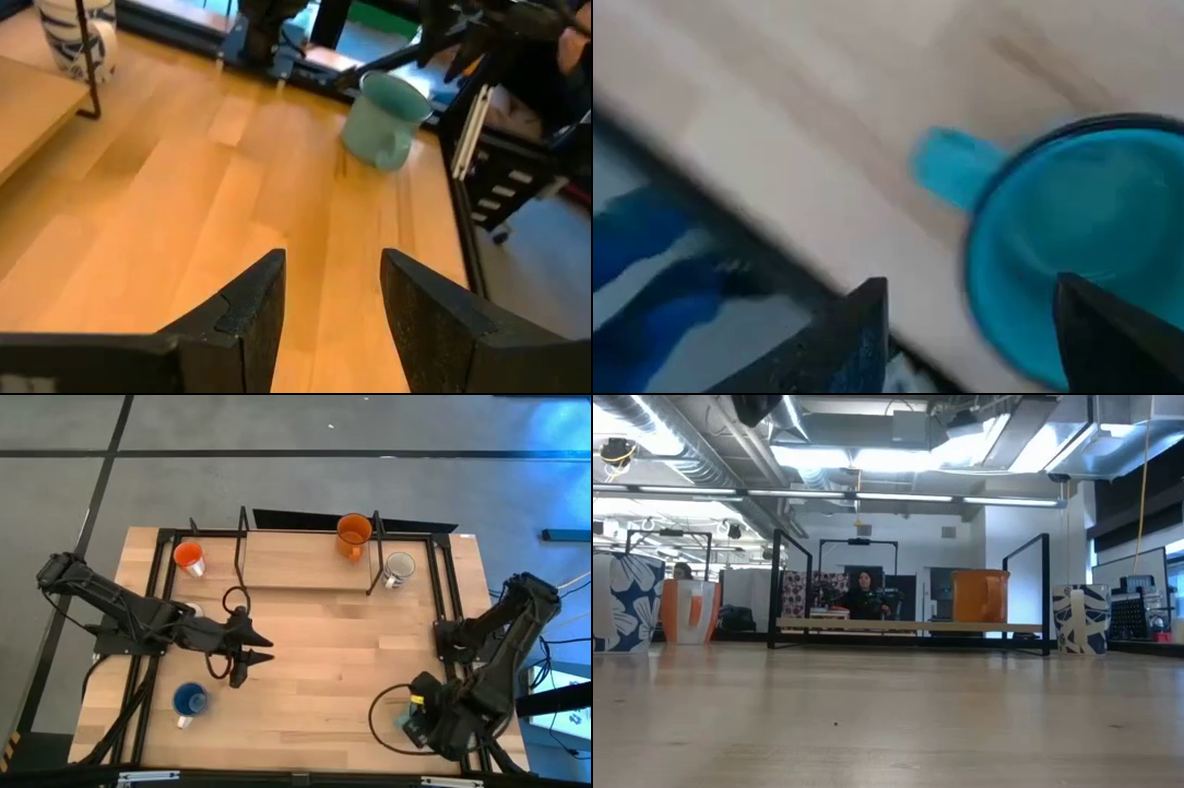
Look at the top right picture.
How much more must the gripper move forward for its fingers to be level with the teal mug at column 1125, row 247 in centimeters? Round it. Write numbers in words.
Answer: Thirteen centimetres
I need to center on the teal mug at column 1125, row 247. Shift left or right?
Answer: Right
